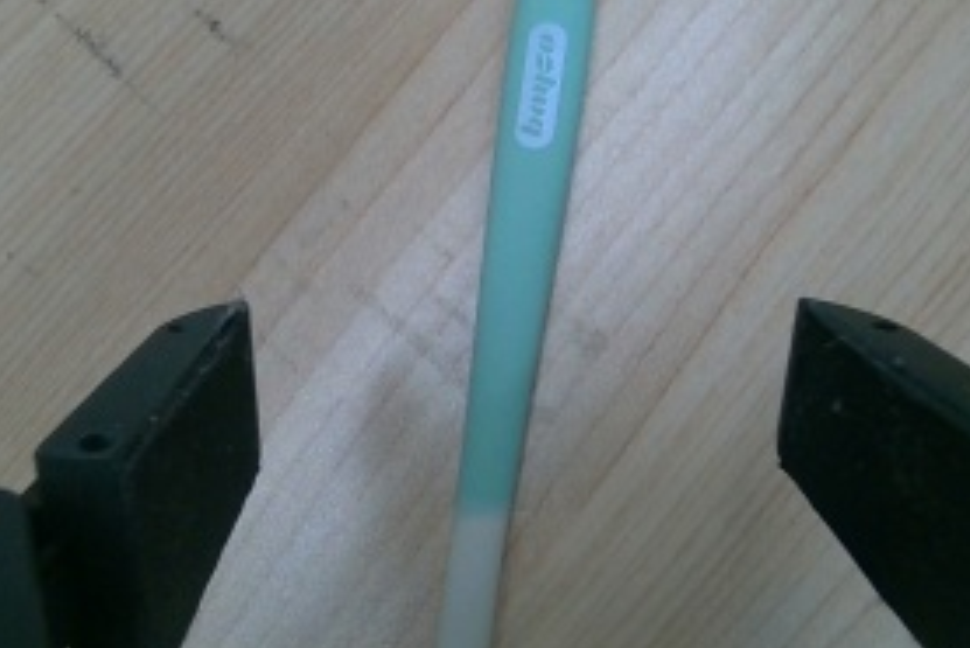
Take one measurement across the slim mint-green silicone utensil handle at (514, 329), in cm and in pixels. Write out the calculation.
True size: about 1.2 cm
Edge pixels: (479, 325), (545, 333)
Size in pixels = sqrt((545 - 479)^2 + (333 - 325)^2) = 66 px
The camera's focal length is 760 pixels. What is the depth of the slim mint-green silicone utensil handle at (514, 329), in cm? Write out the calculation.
Distance from the camera = focal length * true size / size in pixels = 760 * 1.2 / 66 = 13.8 cm
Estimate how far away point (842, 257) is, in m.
0.133
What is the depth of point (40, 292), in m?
0.155
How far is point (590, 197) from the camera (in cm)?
14.1
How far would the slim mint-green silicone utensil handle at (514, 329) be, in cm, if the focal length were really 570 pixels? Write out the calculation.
Distance from the camera = focal length * true size / size in pixels = 570 * 1.2 / 66 = 10.4 cm
